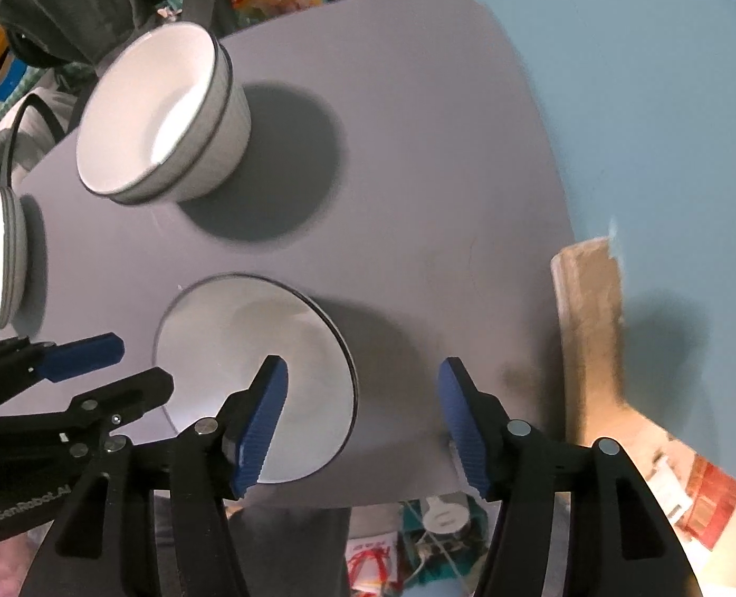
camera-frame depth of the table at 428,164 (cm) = 18.2
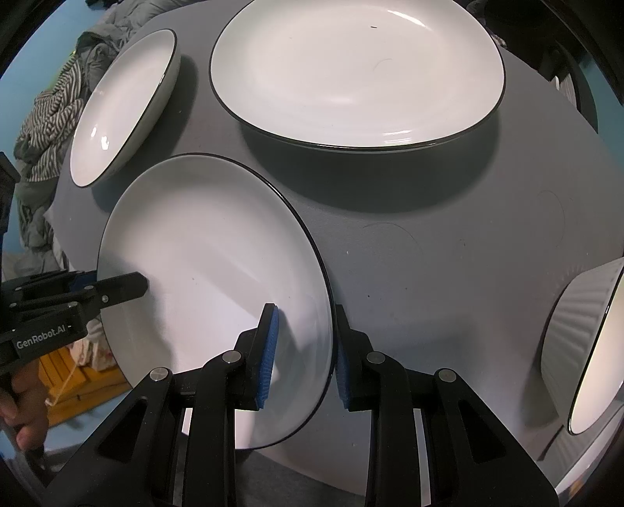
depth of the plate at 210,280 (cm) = 13.0
